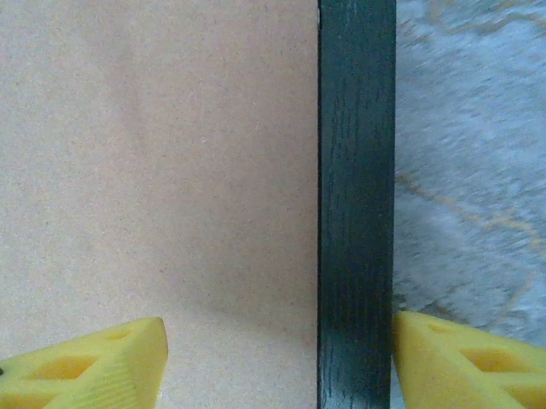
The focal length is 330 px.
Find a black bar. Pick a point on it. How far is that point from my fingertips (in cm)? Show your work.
Where the fingertips would meet: pixel (277, 330), depth ~ 9.3 cm
Black bar: pixel (357, 31), depth ~ 8.8 cm
Forward = object depth - fingertip depth = 8.8 - 9.3 = -0.5 cm
Right of the fingertips ~ 2.1 cm
Down from the fingertips ~ -8.2 cm
Total distance = sqrt(forward**2 + right**2 + down**2) = sqrt((-0.5)**2 + 2.1**2 + (-8.2)**2) = 8.5 cm
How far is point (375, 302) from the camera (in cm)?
8.9
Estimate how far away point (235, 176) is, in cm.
12.2
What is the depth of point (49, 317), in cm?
15.8
